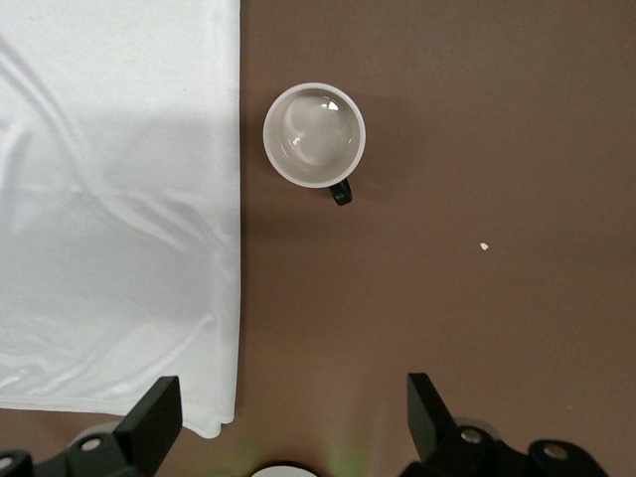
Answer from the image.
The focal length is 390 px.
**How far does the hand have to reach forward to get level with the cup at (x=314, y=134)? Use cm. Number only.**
28.8

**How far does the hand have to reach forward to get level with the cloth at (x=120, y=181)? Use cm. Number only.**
32.1

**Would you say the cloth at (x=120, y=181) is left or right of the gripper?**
left

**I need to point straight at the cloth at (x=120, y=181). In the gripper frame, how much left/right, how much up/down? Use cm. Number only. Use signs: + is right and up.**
[-23.1, 9.6]

